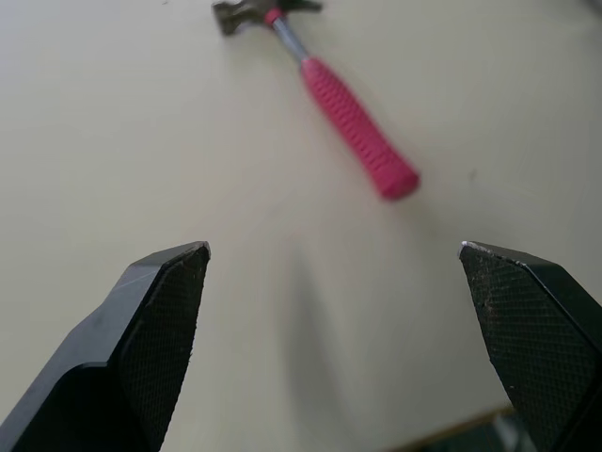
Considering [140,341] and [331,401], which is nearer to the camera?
[140,341]

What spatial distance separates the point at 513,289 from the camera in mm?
77

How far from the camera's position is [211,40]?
0.220 metres

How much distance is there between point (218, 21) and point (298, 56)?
61 mm

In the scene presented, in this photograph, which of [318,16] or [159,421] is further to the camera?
[318,16]

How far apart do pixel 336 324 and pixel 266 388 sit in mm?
36

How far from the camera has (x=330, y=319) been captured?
0.149 meters

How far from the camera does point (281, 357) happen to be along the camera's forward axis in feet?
0.468

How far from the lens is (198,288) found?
94 mm

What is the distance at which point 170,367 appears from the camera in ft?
0.240

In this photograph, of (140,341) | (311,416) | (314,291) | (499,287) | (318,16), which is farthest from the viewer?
(318,16)

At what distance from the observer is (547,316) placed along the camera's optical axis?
0.066 m

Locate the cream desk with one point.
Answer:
[142,141]

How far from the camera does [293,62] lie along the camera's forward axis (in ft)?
0.675

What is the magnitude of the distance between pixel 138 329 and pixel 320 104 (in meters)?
0.156

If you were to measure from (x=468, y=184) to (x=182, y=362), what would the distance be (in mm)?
148

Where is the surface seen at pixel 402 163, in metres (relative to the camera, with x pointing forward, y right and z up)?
(0.170, 0.046, 0.029)

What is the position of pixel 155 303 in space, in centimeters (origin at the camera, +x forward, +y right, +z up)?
(6.6, -2.6, -1.4)
